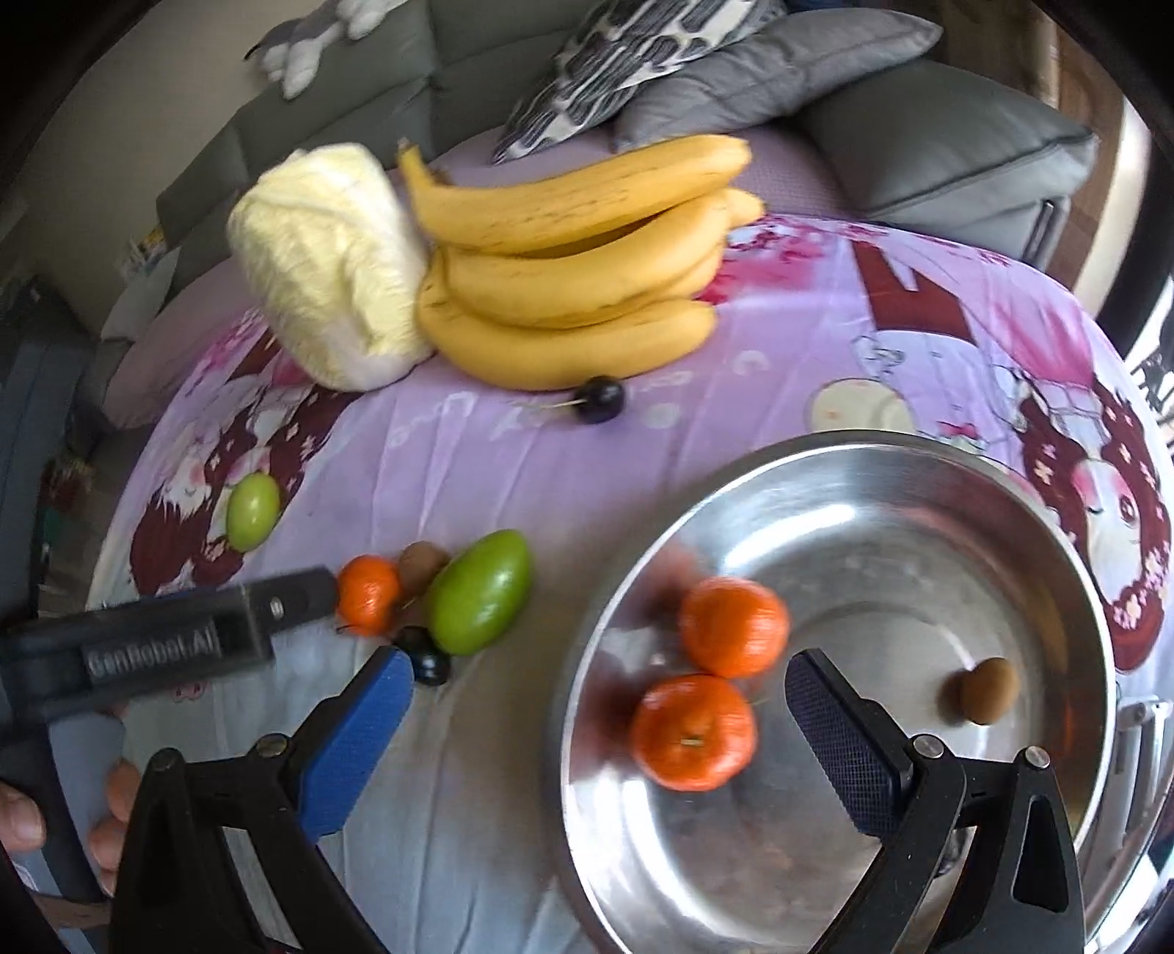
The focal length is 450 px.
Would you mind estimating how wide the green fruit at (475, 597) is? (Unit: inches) 1.3 in
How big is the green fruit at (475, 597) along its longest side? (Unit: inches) I'd guess 1.9 in.
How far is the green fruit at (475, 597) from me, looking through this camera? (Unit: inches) It's about 6.4 in away.
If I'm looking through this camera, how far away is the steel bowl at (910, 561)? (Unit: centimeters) The steel bowl at (910, 561) sits about 15.4 cm away.
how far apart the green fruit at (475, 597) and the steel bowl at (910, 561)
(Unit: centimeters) It's about 17.7 cm.
